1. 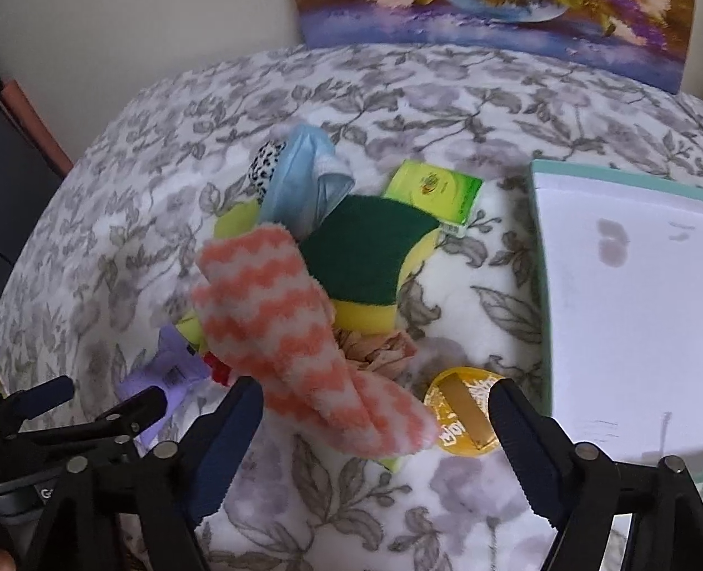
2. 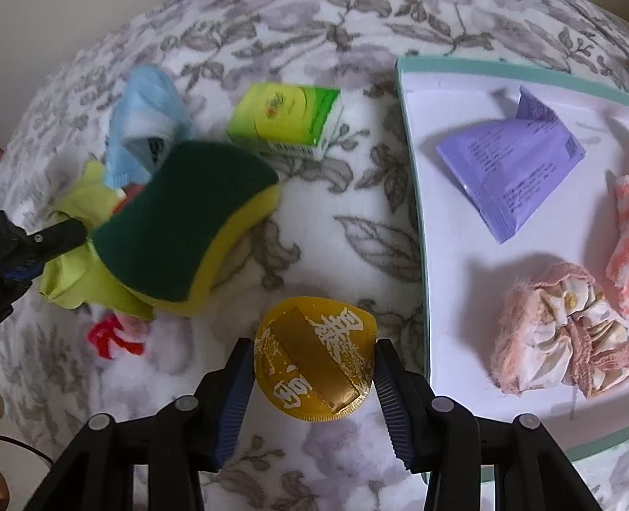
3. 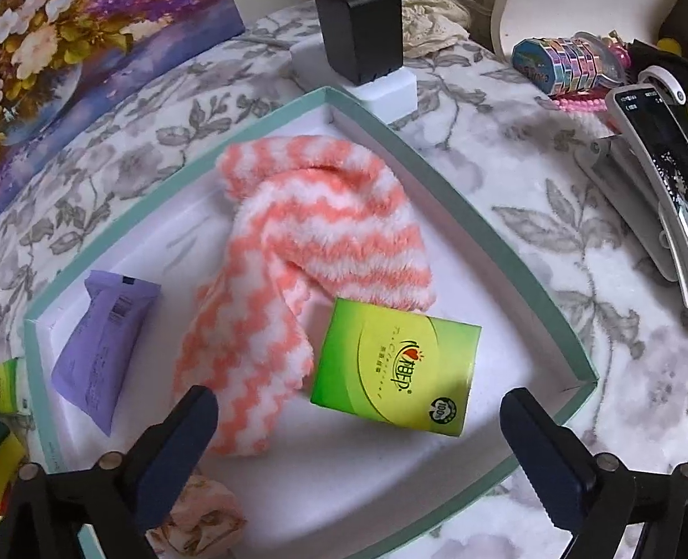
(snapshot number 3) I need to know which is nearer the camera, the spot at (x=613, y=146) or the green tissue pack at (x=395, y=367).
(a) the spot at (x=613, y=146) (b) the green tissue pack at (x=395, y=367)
b
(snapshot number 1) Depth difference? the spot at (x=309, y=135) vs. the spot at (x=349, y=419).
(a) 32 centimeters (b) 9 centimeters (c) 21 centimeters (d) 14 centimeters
b
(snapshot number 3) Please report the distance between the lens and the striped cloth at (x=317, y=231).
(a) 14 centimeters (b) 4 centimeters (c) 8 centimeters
a
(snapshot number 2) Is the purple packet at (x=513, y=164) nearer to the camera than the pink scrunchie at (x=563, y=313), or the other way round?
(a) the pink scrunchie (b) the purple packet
a
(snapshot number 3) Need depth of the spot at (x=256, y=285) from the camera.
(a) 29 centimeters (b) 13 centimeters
b
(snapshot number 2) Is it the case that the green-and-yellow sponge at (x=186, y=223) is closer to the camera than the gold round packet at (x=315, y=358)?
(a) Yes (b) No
b
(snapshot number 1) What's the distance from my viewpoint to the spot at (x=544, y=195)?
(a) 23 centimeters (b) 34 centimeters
a
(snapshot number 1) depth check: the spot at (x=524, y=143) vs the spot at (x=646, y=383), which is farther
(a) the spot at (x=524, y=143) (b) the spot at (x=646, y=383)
a
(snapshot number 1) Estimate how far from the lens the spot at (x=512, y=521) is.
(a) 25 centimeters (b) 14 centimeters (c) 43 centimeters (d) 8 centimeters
b
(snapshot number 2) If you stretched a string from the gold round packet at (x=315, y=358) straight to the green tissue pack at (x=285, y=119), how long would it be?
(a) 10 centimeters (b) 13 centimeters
b
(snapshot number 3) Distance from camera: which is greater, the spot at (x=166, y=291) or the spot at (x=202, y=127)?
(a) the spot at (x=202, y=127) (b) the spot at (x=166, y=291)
a
